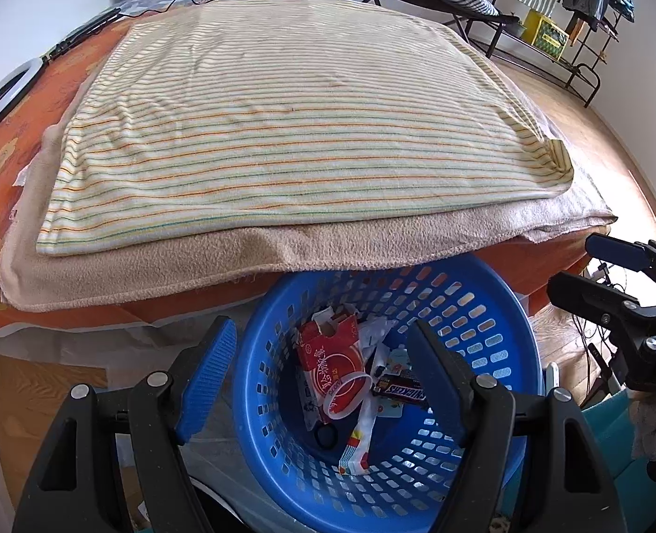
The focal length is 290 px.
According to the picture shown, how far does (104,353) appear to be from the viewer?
350 millimetres

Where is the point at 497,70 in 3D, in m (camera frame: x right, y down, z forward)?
(0.330, -0.364, 0.383)

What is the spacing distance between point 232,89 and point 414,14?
6.483ft

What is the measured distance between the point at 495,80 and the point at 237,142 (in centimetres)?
42.5

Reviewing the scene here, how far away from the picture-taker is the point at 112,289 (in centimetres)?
13.1

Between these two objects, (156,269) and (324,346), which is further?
(324,346)

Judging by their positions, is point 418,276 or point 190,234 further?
point 418,276

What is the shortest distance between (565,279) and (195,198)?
204 mm

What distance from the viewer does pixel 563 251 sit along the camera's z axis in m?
0.276

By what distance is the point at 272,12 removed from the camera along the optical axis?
0.996 ft

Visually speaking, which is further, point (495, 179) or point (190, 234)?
point (495, 179)

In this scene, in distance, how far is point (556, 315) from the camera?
529 millimetres

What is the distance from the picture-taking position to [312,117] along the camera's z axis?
196 millimetres

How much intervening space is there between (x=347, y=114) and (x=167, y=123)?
14.1 cm

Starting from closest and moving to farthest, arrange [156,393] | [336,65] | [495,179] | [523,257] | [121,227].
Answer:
[156,393], [121,227], [495,179], [336,65], [523,257]

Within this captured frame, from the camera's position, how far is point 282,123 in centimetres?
19.0

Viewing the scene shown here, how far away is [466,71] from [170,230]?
1.391 ft

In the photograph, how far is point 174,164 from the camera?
0.531ft

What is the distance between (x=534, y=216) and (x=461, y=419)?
0.216 m

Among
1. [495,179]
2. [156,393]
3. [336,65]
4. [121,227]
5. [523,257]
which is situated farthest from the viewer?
[523,257]

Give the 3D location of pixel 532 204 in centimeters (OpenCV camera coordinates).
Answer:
(18.2, -5.1, 20.5)

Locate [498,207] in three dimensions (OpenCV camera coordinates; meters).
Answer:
(0.131, -0.043, 0.190)

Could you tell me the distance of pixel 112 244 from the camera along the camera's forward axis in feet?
0.424
